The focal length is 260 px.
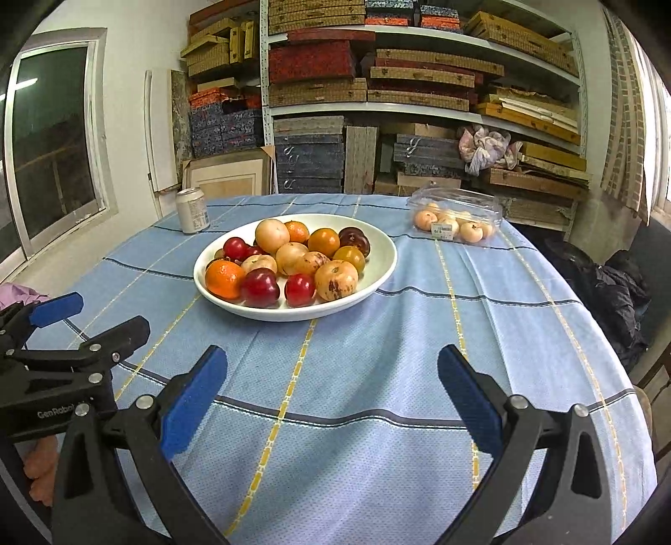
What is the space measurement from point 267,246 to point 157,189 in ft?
4.745

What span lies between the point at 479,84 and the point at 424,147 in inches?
20.19

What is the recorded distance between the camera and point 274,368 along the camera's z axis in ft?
0.679

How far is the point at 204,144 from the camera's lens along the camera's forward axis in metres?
1.388

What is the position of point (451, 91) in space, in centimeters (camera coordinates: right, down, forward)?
(61.5, -94.1, 95.8)

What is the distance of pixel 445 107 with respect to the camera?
0.982 m

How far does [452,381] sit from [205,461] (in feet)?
0.550

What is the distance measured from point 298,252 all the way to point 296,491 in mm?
243

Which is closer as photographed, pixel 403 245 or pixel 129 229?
pixel 403 245

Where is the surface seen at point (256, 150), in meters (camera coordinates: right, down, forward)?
(-0.411, -0.689, 1.253)

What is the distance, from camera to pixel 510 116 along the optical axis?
0.860 m

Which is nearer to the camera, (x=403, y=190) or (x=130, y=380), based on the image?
(x=130, y=380)

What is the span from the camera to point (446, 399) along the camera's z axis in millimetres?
171

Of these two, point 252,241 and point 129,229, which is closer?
point 252,241

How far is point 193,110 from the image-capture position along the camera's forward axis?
1267 millimetres

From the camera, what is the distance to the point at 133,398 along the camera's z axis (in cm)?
16.4

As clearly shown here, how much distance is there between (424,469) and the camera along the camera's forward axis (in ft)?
0.414

